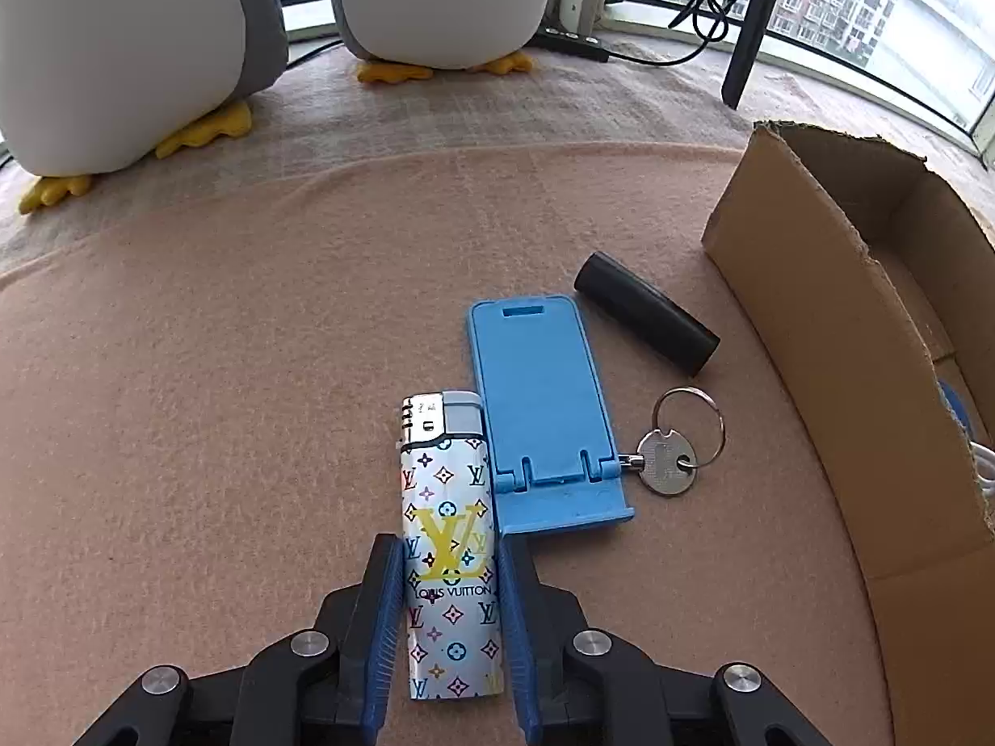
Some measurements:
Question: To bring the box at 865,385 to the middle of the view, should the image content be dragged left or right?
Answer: Left.

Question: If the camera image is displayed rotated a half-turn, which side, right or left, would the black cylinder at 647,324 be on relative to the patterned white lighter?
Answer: Left.

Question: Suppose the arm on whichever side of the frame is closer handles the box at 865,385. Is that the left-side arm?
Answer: No.

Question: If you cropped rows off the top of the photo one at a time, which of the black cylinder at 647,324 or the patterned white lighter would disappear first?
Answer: The black cylinder.

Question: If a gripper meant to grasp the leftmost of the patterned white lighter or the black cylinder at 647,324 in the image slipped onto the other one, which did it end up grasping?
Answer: The black cylinder.

